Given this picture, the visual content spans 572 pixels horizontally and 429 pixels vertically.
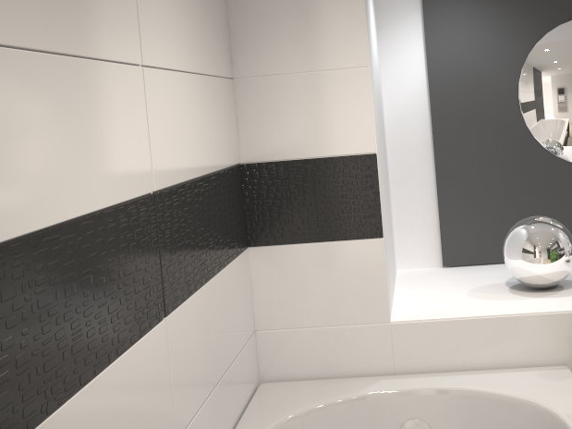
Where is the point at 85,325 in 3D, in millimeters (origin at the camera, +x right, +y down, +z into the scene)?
(-340, 187, 1457)

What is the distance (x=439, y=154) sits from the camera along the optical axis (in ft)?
11.2

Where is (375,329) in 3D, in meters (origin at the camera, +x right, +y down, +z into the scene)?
(0.30, 0.38, 2.72)

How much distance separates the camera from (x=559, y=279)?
286cm

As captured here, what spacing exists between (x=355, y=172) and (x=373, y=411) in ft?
2.46

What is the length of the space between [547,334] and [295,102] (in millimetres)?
1112

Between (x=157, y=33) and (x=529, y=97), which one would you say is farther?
(x=529, y=97)

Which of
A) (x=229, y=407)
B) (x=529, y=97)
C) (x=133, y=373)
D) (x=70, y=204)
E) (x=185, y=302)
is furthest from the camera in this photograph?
(x=529, y=97)

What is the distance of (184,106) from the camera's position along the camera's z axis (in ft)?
6.93

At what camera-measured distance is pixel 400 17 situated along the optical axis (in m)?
3.39

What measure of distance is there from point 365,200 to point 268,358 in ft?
2.03

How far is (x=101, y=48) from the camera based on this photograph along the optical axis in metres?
1.58

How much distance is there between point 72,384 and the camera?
1.40 meters

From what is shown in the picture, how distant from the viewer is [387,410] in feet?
8.49

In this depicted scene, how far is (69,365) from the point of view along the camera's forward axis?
4.56 ft

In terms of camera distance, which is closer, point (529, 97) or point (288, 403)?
point (288, 403)

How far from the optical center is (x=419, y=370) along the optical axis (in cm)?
272

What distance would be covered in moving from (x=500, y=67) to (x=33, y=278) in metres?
2.51

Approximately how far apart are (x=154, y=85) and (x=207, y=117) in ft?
1.48

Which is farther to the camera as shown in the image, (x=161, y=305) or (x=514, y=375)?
(x=514, y=375)

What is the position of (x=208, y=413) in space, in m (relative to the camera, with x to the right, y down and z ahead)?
(-0.19, 0.51, 2.18)

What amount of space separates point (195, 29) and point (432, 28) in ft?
4.66

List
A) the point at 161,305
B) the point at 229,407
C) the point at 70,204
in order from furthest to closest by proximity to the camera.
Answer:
the point at 229,407 > the point at 161,305 > the point at 70,204
